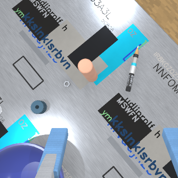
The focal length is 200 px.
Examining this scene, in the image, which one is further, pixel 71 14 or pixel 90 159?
pixel 71 14

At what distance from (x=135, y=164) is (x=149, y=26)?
247 mm

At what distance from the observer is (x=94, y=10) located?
1.235 ft

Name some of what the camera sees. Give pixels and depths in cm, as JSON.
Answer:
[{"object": "pencil", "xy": [132, 71], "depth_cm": 34.3}, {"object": "nut", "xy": [65, 82], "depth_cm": 36.1}, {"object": "gear", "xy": [37, 106], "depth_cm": 35.7}, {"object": "cylinder", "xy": [87, 70], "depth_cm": 28.2}]

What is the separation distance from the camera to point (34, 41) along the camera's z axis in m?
0.384

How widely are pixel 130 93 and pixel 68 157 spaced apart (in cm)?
15.4

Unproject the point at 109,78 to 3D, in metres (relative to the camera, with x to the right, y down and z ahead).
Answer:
(0.036, -0.019, 0.356)

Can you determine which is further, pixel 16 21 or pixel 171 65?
pixel 16 21

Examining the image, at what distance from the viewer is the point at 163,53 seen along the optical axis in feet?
1.140

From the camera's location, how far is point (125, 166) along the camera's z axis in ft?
1.089

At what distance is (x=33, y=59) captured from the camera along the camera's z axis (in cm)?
38.0

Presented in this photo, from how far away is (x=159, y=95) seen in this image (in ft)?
1.113

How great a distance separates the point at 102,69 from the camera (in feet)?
1.179

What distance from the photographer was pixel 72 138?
35.1cm

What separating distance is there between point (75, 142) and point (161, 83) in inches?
7.18

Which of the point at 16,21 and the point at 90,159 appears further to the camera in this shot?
the point at 16,21

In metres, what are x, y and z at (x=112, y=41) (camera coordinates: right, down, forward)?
(0.043, -0.088, 0.364)

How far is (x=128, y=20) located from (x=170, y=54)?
0.330 feet
